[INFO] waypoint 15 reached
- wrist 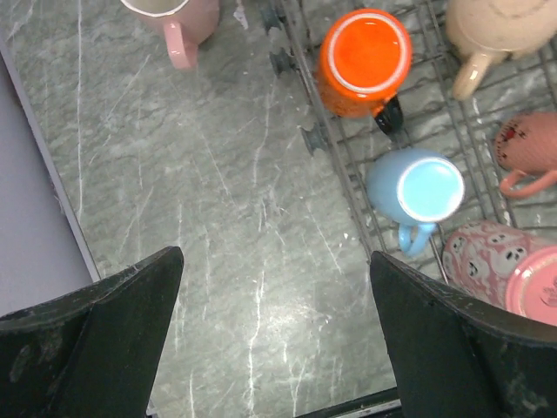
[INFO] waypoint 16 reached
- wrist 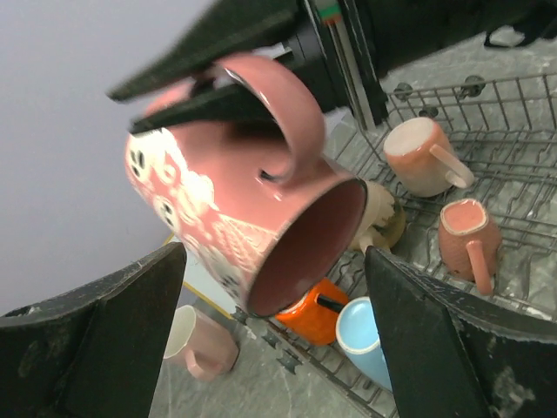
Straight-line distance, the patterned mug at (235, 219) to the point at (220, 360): 45.0 cm.
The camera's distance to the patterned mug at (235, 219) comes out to 13.8 cm.
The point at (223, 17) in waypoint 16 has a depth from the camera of 12.0 cm.
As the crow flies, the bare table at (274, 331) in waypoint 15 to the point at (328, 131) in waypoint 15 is 26.1 cm.
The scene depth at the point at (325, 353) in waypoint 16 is 46.1 cm.
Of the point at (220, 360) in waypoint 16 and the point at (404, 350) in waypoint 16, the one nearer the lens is the point at (404, 350) in waypoint 16.
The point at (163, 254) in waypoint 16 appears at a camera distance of 12.3 cm.
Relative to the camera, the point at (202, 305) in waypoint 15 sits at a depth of 43.3 cm.
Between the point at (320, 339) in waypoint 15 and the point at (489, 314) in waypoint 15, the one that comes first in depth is the point at (489, 314) in waypoint 15.
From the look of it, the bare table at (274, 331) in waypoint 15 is 43.4 cm from the camera.
